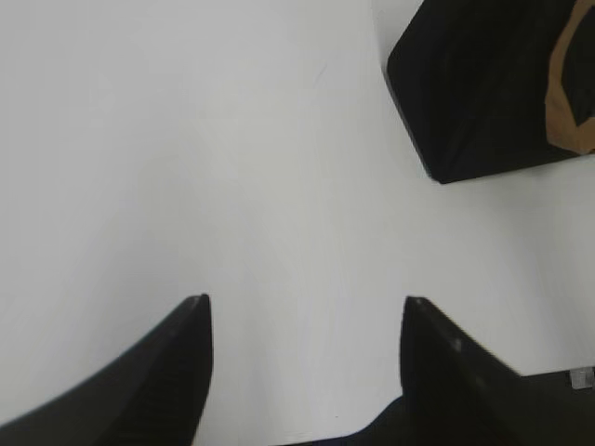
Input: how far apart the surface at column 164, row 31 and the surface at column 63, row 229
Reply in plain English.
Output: It comes to 23.5 centimetres.
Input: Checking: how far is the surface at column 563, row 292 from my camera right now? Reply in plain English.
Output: It's roughly 40.7 centimetres from the lens.
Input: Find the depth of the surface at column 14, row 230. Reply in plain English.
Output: I'd say 37.6 centimetres.
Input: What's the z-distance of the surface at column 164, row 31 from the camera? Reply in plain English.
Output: I'd estimate 48.5 centimetres.
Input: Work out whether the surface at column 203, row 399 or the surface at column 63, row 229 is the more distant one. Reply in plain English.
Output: The farther one is the surface at column 63, row 229.
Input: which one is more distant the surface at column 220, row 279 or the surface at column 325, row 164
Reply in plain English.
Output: The surface at column 325, row 164, it's more distant.
